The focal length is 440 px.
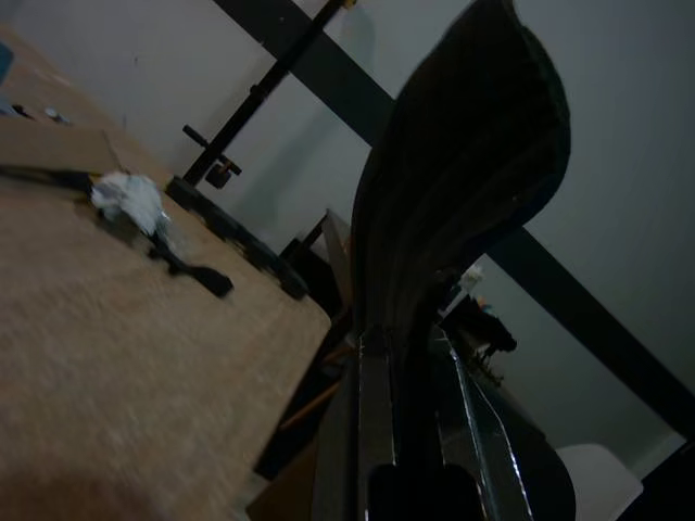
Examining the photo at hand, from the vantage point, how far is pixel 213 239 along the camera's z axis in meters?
0.577

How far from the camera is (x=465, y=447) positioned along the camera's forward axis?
66mm

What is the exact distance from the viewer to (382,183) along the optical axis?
0.103 metres

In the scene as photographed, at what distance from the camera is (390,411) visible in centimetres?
7.2

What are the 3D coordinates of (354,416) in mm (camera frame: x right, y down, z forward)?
(1, 26, 74)

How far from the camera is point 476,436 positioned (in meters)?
0.069

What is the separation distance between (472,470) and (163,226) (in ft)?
1.445

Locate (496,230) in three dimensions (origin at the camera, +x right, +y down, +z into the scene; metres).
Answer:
(0.024, -0.005, 0.073)

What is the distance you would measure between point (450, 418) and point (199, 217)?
23.26 inches

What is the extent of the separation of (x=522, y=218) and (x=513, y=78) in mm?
26

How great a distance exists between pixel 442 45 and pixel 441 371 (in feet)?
0.211

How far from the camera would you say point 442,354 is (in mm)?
82

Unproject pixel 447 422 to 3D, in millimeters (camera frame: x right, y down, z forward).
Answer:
(15, 26, 70)

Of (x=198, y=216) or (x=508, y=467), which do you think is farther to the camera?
(x=198, y=216)

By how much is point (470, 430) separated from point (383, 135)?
6.7 centimetres

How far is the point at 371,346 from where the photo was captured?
8.6cm

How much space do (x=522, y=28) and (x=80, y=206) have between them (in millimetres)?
398

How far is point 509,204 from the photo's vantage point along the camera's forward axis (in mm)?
73

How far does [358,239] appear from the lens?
0.116 metres
